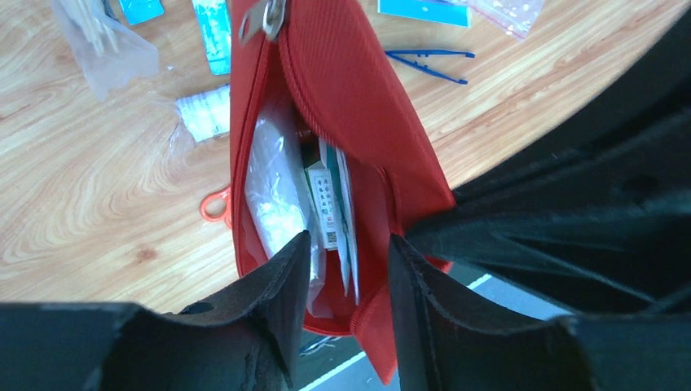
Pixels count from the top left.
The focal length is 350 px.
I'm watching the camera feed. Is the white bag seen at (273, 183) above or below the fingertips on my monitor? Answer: above
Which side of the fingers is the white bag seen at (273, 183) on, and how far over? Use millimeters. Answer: 31 millimetres left
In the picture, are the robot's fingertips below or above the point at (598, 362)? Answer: above
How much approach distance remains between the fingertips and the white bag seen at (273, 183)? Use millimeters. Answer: 17 millimetres
